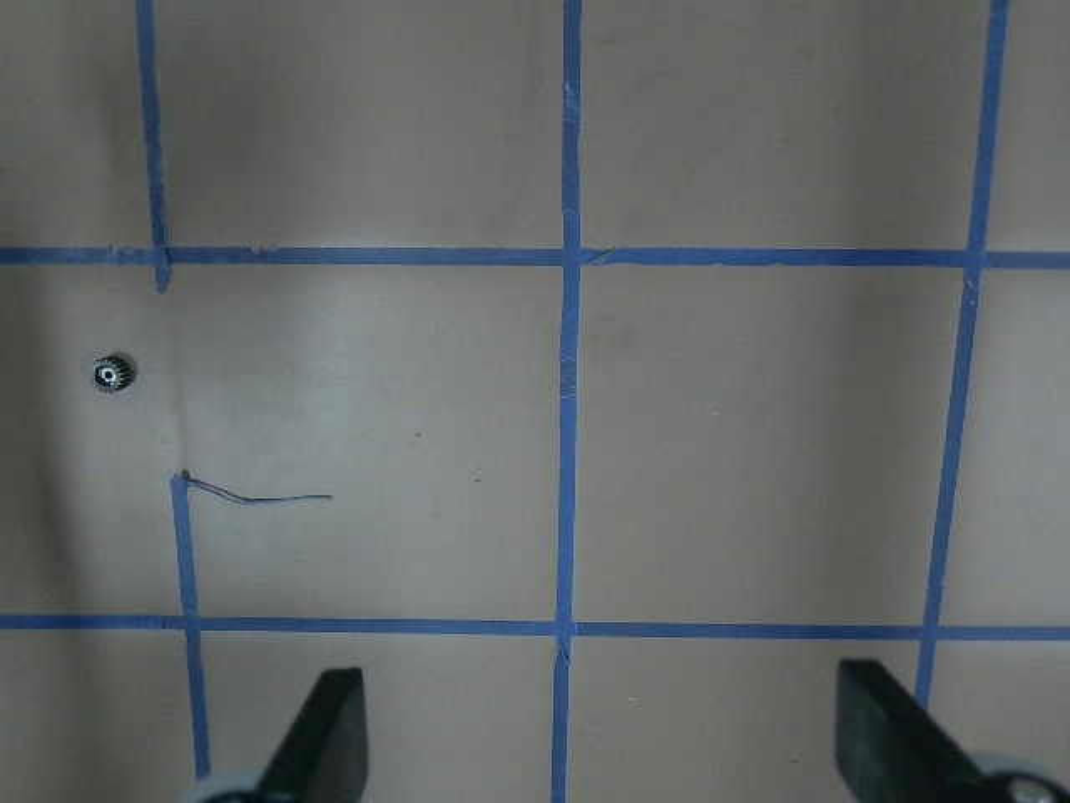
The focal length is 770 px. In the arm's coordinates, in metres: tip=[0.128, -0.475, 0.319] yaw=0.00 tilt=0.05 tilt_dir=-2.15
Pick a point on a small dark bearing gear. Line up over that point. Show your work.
Small dark bearing gear: at (112, 372)
Going straight down, the gripper lands at: (574, 423)
Error right in the picture: about -0.283 m
Error up in the picture: about 0.036 m
Picture right, in the arm's axes = (cos(yaw), sin(yaw)) = (cos(0.00), sin(0.00)) = (1.000, 0.000)
Picture up, in the arm's axes = (-sin(yaw), cos(yaw)) = (0.000, 1.000)
Move = error right * picture right + error up * picture up = -0.283 * (1.000, 0.000) + 0.036 * (0.000, 1.000) = (-0.283, 0.036) m
Goal = tip + move = (0.128, -0.475) + (-0.283, 0.036) = (-0.155, -0.439) m
Length of the move = sqrt((-0.283)^2 + 0.036^2) = 0.285 m
Lined up to begin with (within 0.02 m)? 0.285 >= 0.02, so no
